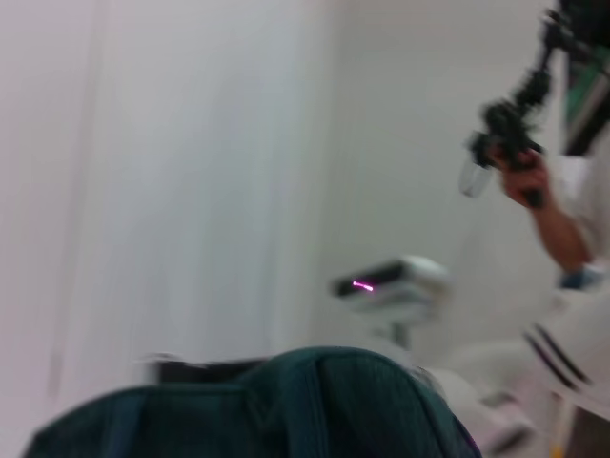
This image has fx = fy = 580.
The camera sees the spot at pixel x=307, y=38 at a depth of 1.244 m.
The distance from the camera to the spot at pixel x=281, y=330 comes out to 1.254 m.
The range from the camera to the spot at pixel x=218, y=253 is 0.931 m.
The difference in camera distance, the spot at pixel x=506, y=310 minus the spot at pixel x=146, y=307, is 0.625 m.
